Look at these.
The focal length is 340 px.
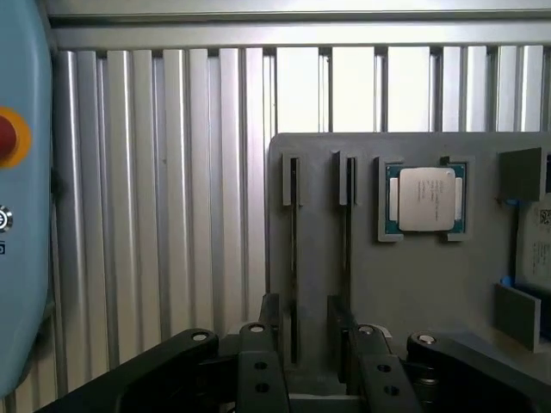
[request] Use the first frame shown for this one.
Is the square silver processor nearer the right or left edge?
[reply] right
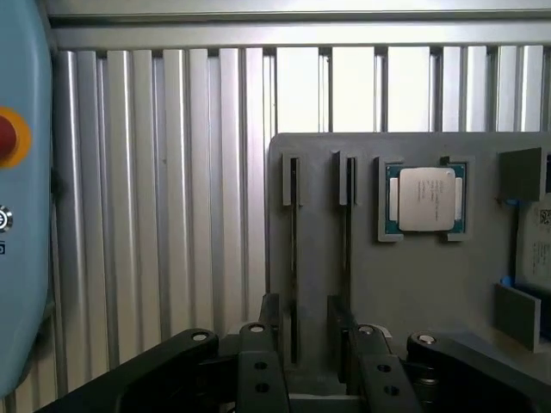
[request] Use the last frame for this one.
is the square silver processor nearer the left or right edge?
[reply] right
